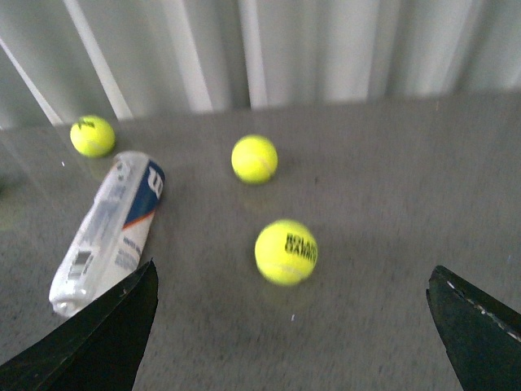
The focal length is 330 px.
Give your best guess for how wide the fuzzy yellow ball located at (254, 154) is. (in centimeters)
6 cm
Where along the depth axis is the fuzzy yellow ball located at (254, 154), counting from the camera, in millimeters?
443 mm
